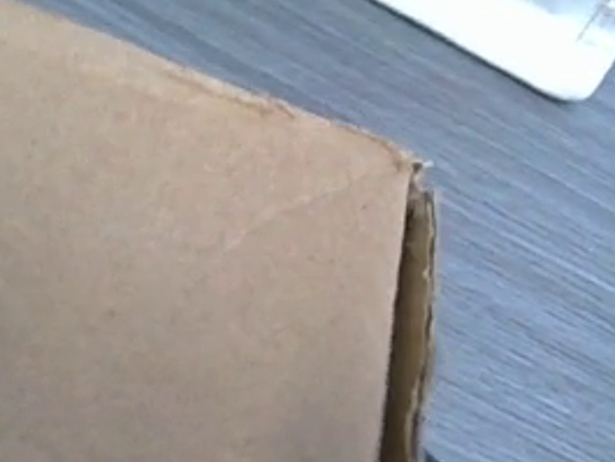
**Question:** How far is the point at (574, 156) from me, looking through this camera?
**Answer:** About 27.5 centimeters.

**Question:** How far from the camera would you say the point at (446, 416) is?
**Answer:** About 21.7 centimeters.

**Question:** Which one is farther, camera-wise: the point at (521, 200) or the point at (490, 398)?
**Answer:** The point at (521, 200).

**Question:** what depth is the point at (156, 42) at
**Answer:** About 23.8 centimeters.

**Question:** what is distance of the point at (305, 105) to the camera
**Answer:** About 24.7 centimeters.

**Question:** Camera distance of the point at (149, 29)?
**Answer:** About 24.0 centimeters.

